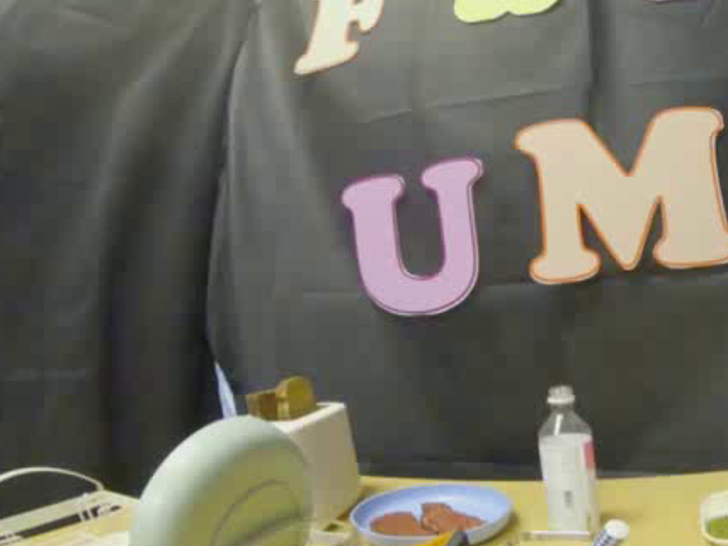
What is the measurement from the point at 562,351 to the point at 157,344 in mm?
842

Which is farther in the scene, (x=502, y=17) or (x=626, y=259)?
(x=502, y=17)

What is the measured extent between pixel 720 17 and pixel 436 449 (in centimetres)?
109.9

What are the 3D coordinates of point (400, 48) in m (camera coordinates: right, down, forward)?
(0.034, -0.566, 1.167)

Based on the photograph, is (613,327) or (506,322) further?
(506,322)

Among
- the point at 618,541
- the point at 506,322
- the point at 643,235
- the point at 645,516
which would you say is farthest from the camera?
the point at 506,322

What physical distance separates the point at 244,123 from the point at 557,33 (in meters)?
0.758

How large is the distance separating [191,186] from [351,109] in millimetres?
419

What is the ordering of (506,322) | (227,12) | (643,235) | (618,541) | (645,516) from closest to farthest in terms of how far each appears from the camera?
1. (618,541)
2. (645,516)
3. (643,235)
4. (506,322)
5. (227,12)

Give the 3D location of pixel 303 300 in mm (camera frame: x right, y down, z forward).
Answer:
(-131, 62, 1185)

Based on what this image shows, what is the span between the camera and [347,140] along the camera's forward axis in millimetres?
1199

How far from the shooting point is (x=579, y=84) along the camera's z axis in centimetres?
93.2

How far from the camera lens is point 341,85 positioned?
1232mm

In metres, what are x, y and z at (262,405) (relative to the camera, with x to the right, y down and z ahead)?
(-0.151, 0.198, 0.752)

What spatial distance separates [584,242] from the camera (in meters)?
0.890

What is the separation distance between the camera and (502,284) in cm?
96.8

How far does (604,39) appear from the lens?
91.8 cm

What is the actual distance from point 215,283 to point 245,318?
0.127m

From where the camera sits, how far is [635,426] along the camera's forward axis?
81.2 centimetres

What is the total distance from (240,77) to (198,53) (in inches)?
5.94

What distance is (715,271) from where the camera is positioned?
2.480ft

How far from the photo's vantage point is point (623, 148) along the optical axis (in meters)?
0.869

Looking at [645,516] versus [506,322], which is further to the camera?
[506,322]
